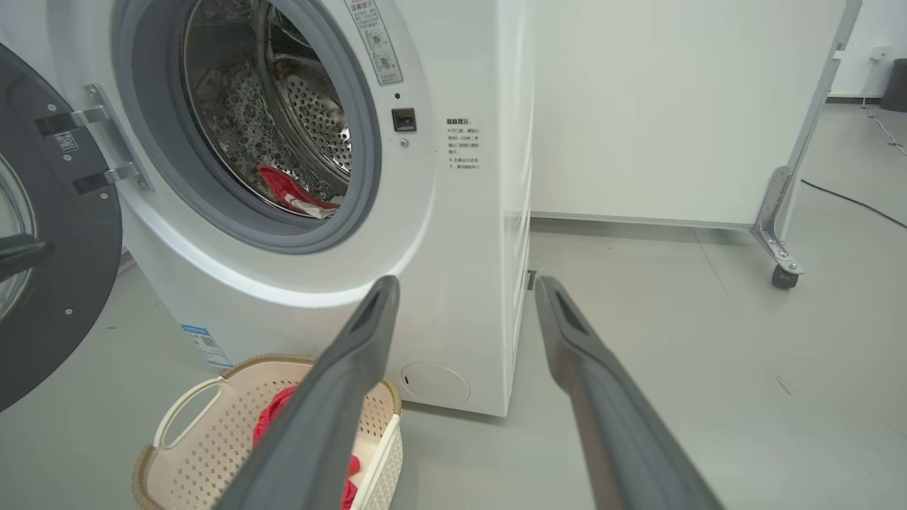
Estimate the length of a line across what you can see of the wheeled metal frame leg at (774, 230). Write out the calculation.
True size ≈ 22.7 cm
Edges: (769, 184), (782, 288)
Size in the image = √((782 − 769)² + (288 − 184)²) = 105 px
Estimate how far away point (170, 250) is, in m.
0.462
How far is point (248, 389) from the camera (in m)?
0.485
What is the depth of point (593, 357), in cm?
7.4
